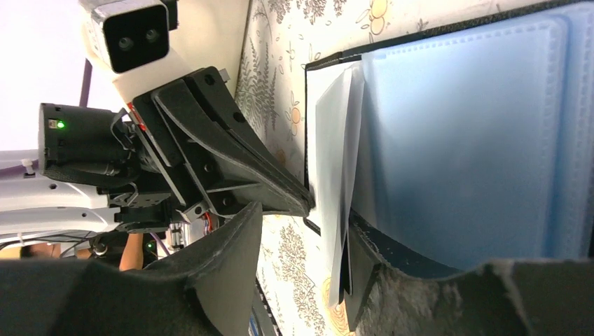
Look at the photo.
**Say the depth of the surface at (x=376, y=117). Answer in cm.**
12.6 cm

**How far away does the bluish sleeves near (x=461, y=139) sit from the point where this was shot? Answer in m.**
0.096 m

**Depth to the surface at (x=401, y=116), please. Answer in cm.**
11.5 cm

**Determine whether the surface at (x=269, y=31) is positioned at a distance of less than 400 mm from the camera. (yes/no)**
yes

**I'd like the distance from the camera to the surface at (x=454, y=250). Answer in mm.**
101 mm

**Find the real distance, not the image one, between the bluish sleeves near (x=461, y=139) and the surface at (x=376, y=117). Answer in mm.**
38 mm

